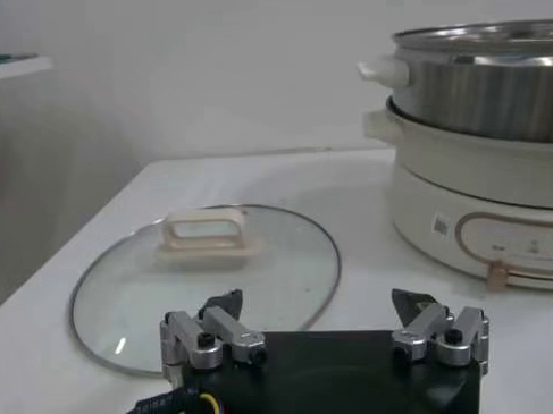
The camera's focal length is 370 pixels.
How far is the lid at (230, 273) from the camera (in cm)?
37.8
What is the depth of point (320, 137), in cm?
73.0
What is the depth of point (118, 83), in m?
0.692
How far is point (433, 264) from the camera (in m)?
0.397
